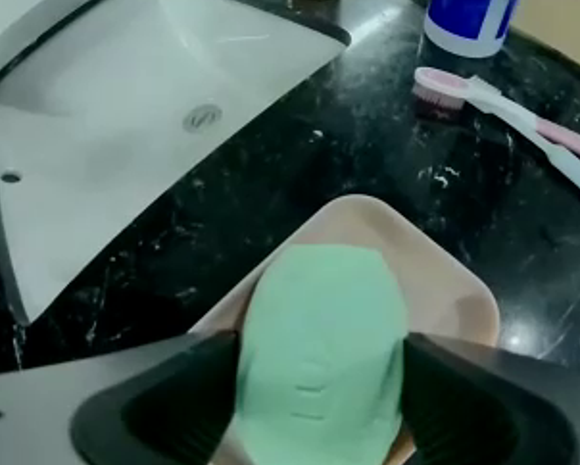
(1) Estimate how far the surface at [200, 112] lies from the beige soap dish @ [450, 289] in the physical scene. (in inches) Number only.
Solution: 14.9
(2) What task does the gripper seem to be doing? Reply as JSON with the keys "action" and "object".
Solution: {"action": "picking up or putting down", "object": "green bar of soap"}
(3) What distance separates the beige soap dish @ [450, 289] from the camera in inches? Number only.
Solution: 4.3
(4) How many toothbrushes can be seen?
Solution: There is one toothbrush.
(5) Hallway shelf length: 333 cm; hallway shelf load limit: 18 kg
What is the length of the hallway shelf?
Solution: The hallway shelf is 333 cm long.
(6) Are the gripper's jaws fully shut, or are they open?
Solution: The jaws are partly open, with a green object between them.
